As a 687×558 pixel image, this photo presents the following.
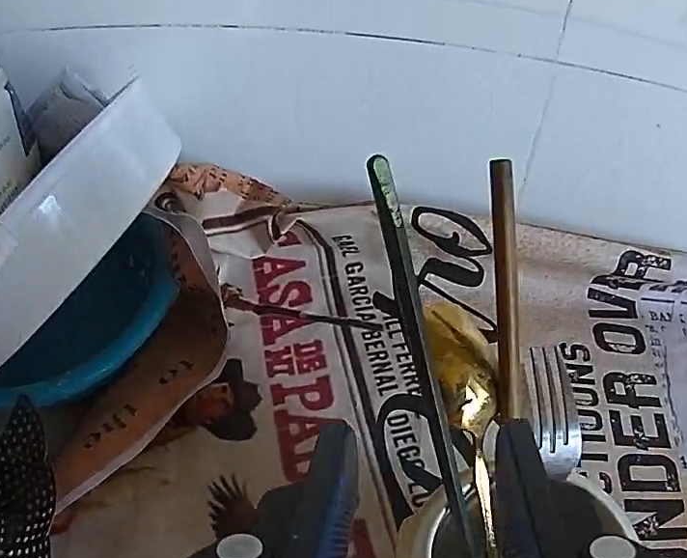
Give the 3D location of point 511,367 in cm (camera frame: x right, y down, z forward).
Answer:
(6.0, 3.2, 20.5)

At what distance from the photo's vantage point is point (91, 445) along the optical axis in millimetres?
292

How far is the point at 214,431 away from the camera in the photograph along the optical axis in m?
0.335

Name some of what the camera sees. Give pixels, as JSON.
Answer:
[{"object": "dark green chopstick", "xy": [419, 334]}]

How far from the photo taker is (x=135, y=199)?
0.850 feet

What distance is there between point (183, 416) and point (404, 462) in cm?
13.4

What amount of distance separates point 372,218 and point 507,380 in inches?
7.69

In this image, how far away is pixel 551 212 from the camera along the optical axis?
15.77 inches

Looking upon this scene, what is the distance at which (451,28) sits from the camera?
1.058 feet

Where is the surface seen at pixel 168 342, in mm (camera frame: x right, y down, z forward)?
(-108, 38, 351)

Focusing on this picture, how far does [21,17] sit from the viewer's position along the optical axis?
33.7cm

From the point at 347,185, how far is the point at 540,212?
13.7cm

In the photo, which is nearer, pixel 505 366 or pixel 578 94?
pixel 505 366

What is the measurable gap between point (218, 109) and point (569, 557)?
35.9 cm

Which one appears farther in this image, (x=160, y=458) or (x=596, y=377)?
(x=596, y=377)

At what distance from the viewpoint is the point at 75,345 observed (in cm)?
30.4

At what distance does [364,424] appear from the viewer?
34.3 centimetres

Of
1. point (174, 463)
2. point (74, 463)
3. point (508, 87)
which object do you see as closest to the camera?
point (74, 463)
